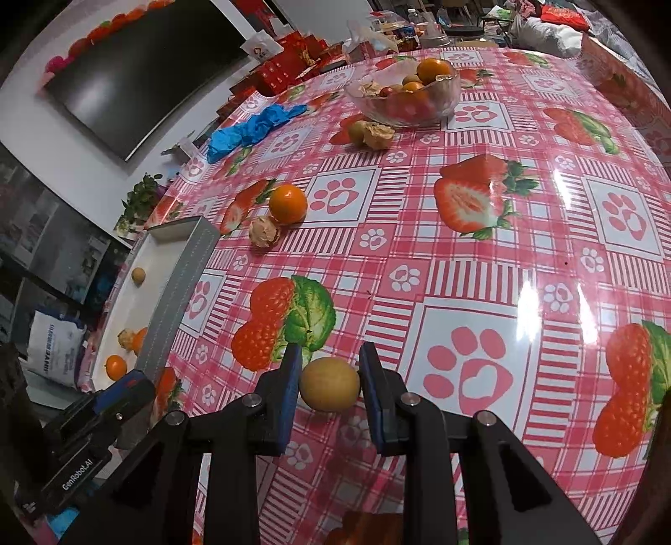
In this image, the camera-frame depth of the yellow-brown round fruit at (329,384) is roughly 93 millimeters.
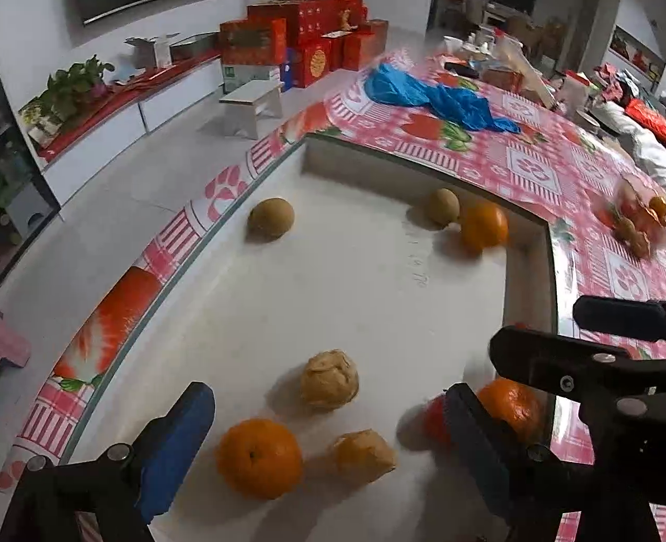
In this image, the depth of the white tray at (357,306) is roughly 192 millimeters.
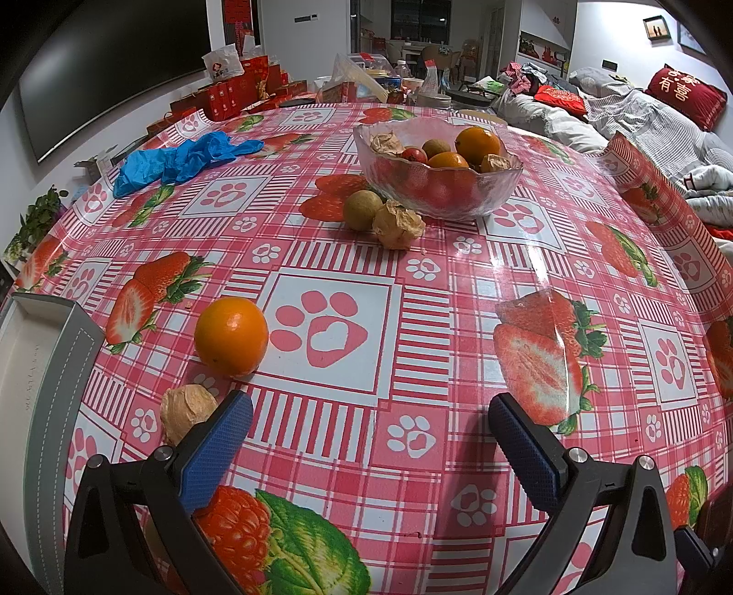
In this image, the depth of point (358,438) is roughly 106 millimeters.
